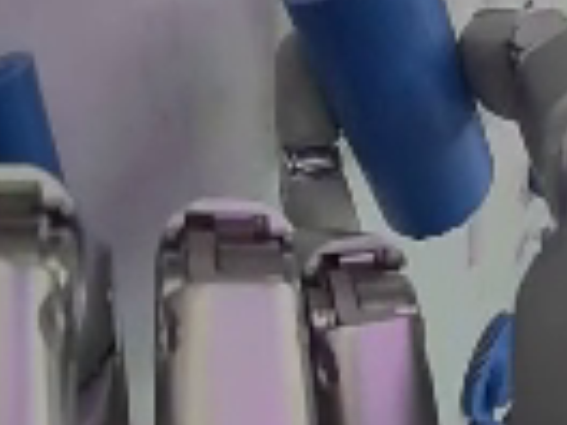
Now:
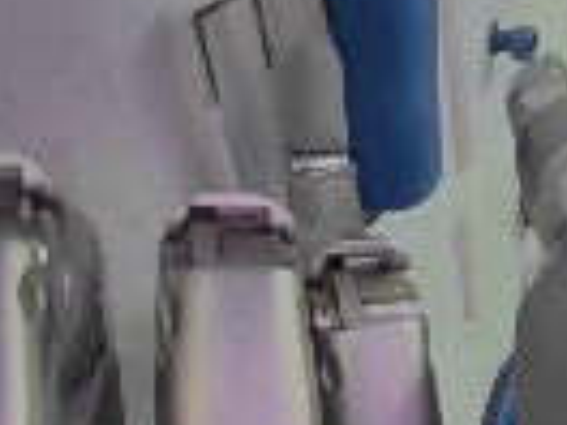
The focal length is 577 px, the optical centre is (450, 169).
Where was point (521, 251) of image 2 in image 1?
[524, 216]
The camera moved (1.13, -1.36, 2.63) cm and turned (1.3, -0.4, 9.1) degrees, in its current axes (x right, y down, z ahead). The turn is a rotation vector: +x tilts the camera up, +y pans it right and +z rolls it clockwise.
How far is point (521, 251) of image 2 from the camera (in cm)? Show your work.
Match in image 1: (524, 216)
Lens distortion: too large to triangulate
Estimated depth: about 31.3 cm
